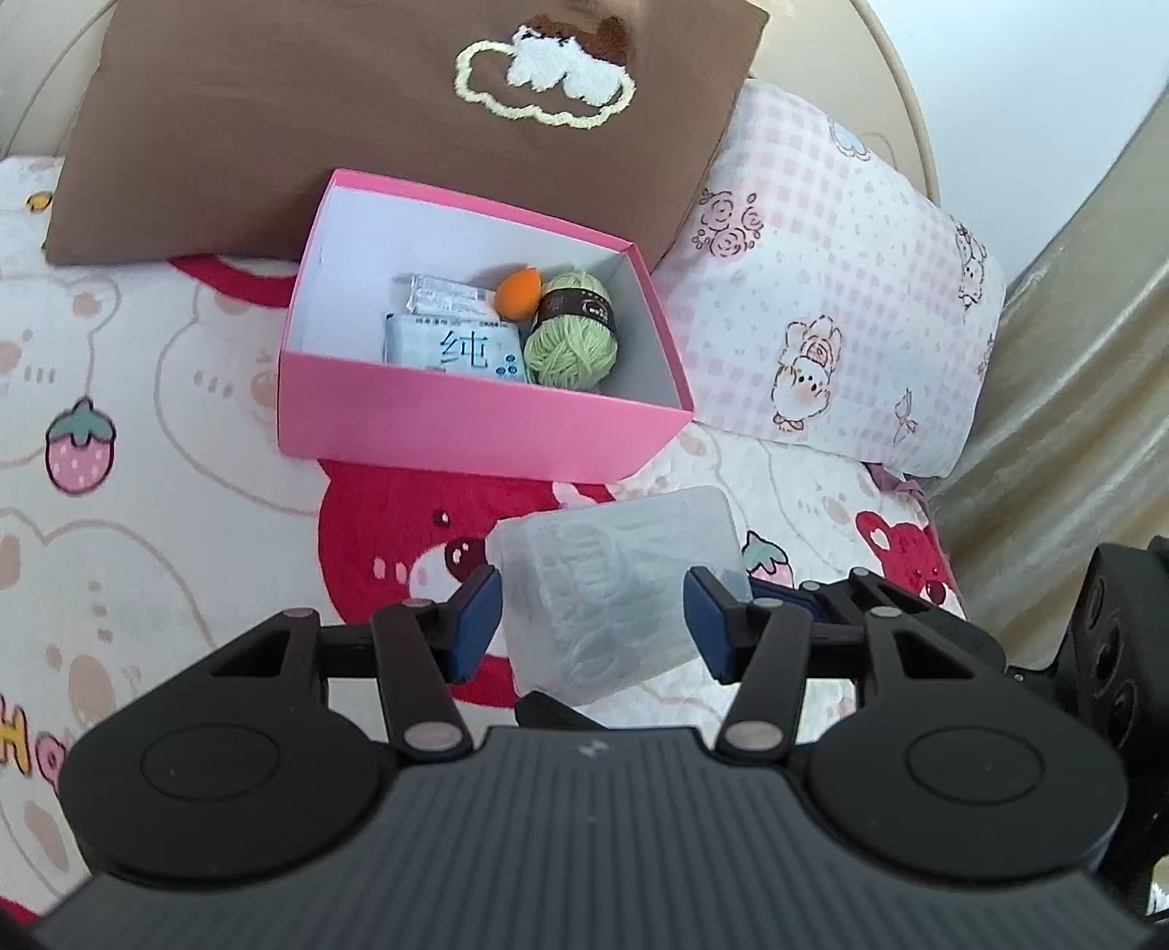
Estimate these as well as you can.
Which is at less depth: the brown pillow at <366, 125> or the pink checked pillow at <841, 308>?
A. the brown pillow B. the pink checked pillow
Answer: A
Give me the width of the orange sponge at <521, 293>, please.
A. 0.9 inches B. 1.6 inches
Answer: B
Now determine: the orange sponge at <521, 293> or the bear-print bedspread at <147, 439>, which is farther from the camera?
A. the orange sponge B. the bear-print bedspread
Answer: A
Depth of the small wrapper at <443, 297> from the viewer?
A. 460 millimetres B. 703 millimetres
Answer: A
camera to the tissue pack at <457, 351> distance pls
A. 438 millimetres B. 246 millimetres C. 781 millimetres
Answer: A
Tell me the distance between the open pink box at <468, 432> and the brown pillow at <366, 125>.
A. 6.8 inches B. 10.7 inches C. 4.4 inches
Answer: B
